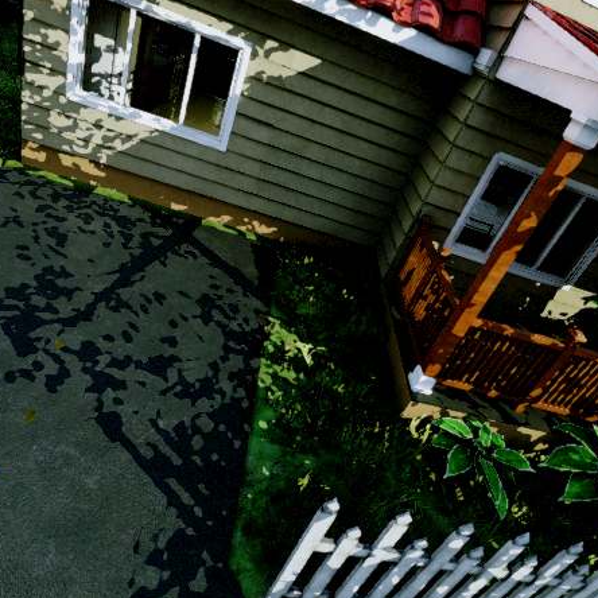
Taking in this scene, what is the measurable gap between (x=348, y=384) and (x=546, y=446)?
86.4 inches

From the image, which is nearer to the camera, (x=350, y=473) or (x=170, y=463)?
(x=170, y=463)

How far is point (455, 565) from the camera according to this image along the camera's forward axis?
2.70 metres

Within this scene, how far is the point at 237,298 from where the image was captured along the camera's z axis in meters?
5.12

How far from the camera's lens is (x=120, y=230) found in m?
5.40

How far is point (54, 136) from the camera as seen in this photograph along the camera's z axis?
566 centimetres

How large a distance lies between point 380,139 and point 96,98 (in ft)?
11.9

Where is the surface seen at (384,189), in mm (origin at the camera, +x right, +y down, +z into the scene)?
(1225, -1580, 5891)

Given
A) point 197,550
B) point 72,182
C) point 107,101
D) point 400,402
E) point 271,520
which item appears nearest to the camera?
point 197,550

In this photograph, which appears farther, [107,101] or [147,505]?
[107,101]

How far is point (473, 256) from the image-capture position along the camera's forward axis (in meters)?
5.46

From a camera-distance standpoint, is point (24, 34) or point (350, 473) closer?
point (350, 473)

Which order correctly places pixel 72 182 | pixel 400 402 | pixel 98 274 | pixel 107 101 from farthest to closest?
1. pixel 72 182
2. pixel 107 101
3. pixel 98 274
4. pixel 400 402

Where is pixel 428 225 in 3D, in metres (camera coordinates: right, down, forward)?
(1.60, -0.92, 5.08)

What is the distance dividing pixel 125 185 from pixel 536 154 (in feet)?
17.5

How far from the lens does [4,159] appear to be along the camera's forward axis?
586 cm

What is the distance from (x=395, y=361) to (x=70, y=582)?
3198mm

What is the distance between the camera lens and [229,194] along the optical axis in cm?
604

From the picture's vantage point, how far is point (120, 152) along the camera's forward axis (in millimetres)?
5753

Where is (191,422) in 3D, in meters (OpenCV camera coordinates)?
(-0.86, 0.98, 3.79)

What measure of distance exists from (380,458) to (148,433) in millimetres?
1985

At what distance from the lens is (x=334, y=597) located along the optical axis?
2.94 metres

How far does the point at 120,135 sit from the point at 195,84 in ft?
17.5
